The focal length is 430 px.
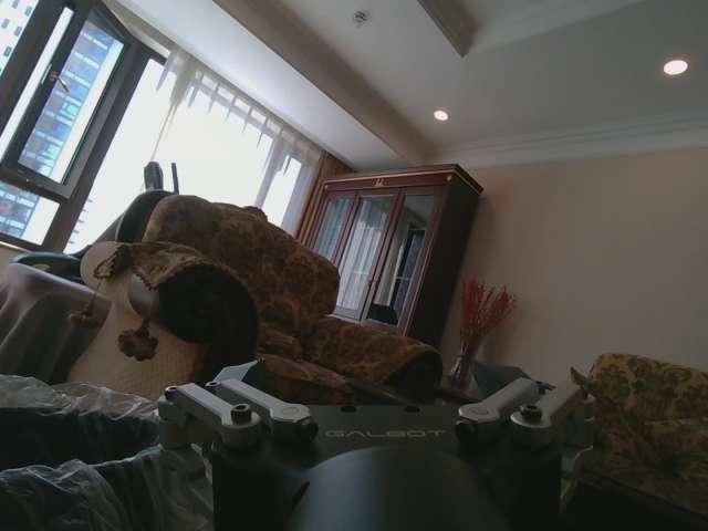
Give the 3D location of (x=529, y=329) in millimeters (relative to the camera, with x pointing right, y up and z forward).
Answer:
(1210, -398, 2874)

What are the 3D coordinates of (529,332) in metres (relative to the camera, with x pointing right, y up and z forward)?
(1.207, -0.420, 2.868)

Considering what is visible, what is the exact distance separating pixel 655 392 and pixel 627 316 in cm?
58.2

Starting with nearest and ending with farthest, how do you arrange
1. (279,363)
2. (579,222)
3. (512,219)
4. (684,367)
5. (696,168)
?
1. (279,363)
2. (684,367)
3. (696,168)
4. (579,222)
5. (512,219)

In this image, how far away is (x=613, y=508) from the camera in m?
0.57

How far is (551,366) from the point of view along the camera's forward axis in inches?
106.10

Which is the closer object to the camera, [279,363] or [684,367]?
[279,363]

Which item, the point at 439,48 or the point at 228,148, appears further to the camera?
the point at 228,148

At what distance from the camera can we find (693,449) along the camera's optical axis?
1.70m

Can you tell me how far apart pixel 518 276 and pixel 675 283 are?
0.91 m

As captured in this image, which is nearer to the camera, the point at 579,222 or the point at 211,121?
the point at 579,222

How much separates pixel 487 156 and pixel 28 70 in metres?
3.44

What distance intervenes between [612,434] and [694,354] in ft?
3.12

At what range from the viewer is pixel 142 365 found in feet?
4.26

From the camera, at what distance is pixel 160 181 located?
2.72 m

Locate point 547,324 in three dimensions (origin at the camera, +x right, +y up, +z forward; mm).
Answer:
(1297, -360, 2805)

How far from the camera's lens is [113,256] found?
49.96 inches

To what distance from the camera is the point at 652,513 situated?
537mm

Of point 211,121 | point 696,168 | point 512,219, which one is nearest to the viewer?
point 696,168

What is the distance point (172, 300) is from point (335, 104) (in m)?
2.73

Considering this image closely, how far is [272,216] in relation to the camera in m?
4.12

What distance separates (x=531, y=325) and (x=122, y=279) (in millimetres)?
2495

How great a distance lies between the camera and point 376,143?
3.81 m
